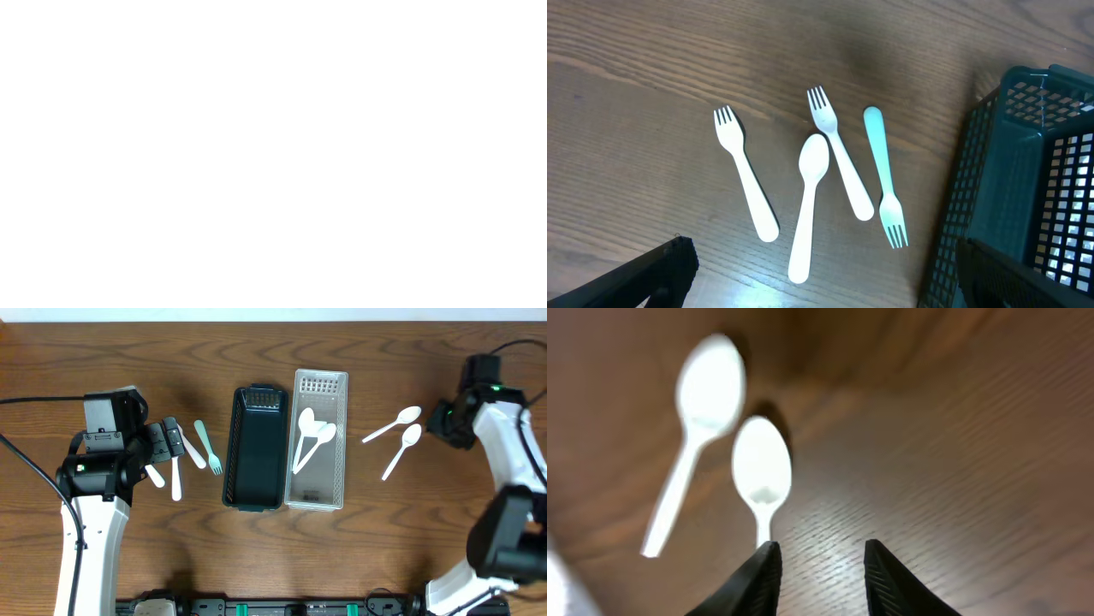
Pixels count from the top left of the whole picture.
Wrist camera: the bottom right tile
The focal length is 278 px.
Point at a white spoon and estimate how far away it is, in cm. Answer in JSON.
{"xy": [763, 470], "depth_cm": 18.5}
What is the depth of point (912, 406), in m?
0.17
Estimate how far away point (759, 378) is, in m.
0.17
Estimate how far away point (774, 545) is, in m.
0.09
